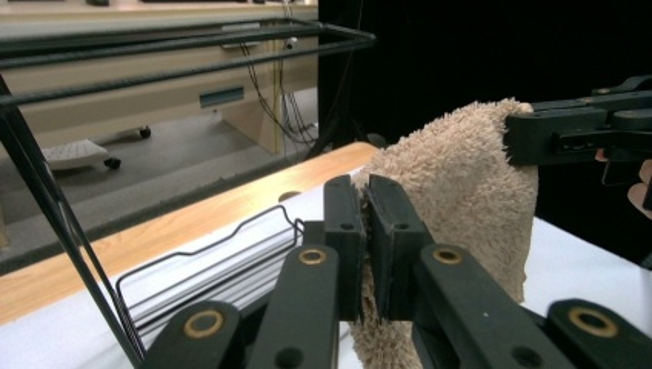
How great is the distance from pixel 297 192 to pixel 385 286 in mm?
478

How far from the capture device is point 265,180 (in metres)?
0.580

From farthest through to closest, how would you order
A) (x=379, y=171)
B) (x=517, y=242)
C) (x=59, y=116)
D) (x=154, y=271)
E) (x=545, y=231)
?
(x=59, y=116)
(x=545, y=231)
(x=154, y=271)
(x=517, y=242)
(x=379, y=171)

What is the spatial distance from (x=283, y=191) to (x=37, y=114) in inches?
41.11

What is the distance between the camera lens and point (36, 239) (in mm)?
1217

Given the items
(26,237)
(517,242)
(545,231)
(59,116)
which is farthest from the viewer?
(26,237)

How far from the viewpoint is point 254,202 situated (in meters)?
0.529

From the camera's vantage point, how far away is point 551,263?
1.404ft

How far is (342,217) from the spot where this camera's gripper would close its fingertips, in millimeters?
29

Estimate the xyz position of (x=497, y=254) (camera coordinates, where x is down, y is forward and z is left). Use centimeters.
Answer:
(3.4, 16.4, -8.4)

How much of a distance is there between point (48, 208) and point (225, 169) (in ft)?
5.188

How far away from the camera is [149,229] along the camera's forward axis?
1.517 feet

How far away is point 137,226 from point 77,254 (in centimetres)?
35.5

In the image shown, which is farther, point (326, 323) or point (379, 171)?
point (379, 171)

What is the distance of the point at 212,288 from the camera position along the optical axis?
369mm

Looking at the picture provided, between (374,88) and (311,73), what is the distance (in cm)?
38.1

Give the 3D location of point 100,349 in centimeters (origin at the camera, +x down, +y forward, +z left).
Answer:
(15.2, 30.4, 20.7)

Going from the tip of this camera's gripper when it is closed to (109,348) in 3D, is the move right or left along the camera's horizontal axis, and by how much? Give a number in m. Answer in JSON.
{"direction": "left", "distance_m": 0.209}

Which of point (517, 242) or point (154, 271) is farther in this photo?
point (154, 271)

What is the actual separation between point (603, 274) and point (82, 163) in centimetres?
182.9

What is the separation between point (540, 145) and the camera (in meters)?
0.151

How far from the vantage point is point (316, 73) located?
1.743 m

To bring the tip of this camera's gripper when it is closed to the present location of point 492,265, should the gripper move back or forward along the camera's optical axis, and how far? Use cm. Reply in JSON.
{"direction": "forward", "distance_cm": 5.1}

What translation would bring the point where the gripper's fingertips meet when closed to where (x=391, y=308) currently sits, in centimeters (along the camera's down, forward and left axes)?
(2.3, -3.3, -0.6)

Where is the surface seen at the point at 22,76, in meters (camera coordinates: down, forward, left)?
(-0.333, 1.017, 0.933)

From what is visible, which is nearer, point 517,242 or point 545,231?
point 517,242

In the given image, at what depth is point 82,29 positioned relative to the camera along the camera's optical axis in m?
1.014
